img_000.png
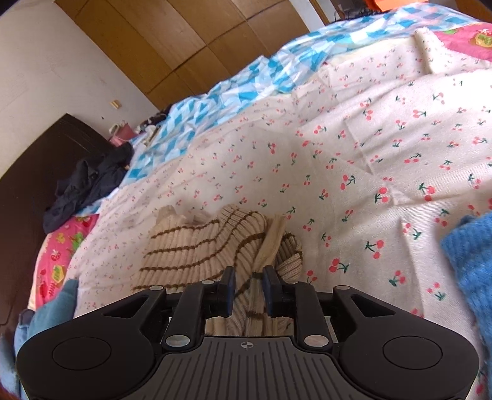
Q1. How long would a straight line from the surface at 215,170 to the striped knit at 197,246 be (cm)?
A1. roughly 19.5 cm

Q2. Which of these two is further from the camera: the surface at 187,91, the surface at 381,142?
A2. It's the surface at 187,91.

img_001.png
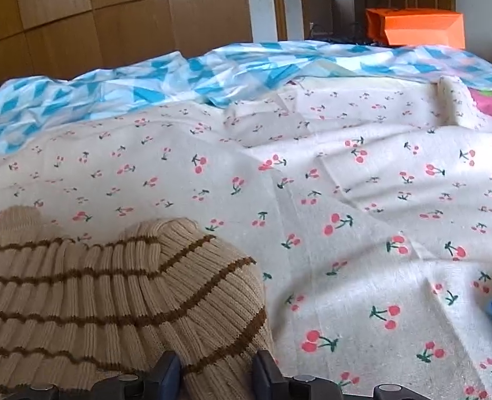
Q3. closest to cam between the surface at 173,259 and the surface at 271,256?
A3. Looks like the surface at 173,259.

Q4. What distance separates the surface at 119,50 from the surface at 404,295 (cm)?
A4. I'd say 222.0 cm.

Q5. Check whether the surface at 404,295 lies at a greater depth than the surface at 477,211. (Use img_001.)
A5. no

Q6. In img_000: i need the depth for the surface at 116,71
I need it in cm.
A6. About 192.0 cm.

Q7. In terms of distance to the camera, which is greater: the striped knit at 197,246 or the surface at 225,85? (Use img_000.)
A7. The surface at 225,85, by depth.

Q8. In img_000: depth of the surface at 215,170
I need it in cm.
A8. Around 41.2 cm.

